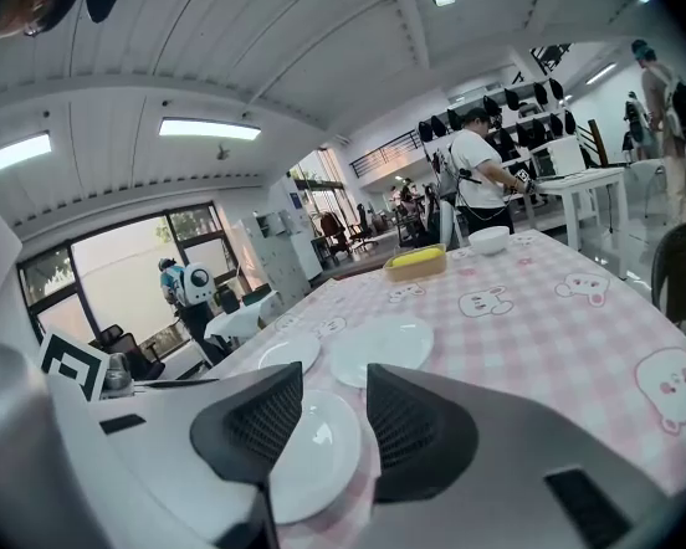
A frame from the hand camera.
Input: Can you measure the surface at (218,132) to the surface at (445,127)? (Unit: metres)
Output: 2.61 m.
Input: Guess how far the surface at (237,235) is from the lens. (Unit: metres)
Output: 2.99 m.
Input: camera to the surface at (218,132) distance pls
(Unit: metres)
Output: 1.53 m.
